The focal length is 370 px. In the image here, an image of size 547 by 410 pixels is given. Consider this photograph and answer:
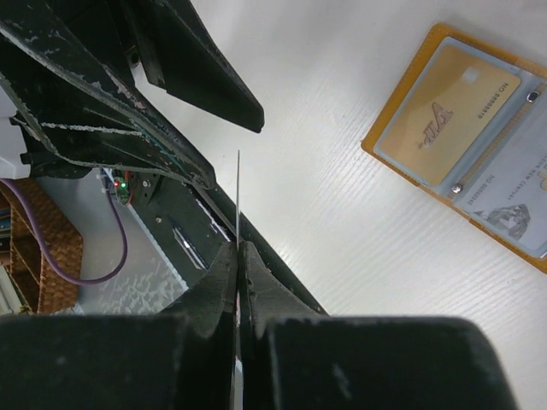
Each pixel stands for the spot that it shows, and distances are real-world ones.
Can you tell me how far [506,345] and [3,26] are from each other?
35.1 centimetres

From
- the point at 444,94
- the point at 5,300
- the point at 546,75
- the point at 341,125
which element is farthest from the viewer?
the point at 5,300

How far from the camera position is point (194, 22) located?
0.159 meters

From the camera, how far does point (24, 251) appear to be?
70.6cm

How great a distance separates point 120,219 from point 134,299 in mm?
141

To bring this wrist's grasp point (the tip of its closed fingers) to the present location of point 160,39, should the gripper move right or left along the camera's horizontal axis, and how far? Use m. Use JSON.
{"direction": "left", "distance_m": 0.038}

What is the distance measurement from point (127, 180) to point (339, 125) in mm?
345

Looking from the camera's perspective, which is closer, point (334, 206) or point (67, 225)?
point (334, 206)

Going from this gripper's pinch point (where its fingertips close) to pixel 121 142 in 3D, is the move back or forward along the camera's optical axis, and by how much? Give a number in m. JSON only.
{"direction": "forward", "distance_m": 0.019}

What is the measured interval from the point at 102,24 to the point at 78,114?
4.0 cm

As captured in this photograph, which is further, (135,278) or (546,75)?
(135,278)

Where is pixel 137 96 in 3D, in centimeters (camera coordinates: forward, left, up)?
(14.1, 5.4, 4.2)

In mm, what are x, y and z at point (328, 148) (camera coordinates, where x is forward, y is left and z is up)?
(343, -49, 52)

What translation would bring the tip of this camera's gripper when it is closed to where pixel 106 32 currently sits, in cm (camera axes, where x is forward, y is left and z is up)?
(0.7, 5.9, 9.3)

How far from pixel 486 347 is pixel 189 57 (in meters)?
0.166

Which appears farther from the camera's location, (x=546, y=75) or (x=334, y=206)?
(x=334, y=206)

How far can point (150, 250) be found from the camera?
1.794 ft

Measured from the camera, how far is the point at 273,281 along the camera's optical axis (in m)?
0.100

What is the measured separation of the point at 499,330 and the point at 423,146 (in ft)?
0.483

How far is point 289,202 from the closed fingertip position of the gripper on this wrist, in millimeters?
235

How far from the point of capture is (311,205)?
365mm

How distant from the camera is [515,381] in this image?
0.286 meters

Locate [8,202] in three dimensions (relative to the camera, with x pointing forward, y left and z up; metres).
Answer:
(0.707, 0.541, 0.004)

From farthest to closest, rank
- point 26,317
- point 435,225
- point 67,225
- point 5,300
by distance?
point 5,300
point 67,225
point 435,225
point 26,317

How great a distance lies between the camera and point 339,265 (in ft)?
1.177

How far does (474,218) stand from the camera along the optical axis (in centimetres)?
27.5

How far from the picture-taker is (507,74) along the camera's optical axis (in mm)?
249
